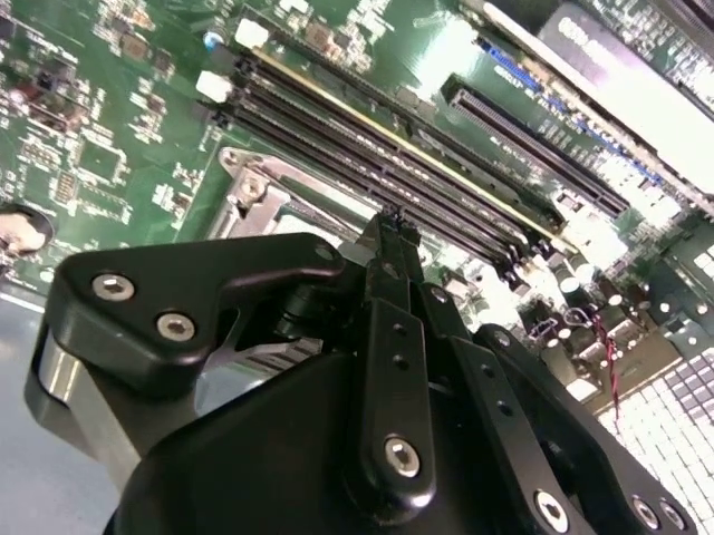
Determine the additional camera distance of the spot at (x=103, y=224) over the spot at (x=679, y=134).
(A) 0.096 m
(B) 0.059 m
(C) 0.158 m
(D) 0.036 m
(A)
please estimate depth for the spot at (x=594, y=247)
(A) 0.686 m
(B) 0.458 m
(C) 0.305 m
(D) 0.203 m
(D)
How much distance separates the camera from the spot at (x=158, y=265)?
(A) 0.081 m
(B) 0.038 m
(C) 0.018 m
(A)
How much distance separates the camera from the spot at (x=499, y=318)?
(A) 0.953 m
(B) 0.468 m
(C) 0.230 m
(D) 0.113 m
(C)
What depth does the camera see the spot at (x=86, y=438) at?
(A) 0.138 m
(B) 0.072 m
(B)
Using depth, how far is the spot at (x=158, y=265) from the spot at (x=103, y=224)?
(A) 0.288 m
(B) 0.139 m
(B)
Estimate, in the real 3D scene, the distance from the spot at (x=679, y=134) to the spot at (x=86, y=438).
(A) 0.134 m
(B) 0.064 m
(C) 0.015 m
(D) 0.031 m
(A)
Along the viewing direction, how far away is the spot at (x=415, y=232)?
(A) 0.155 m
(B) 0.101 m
(A)
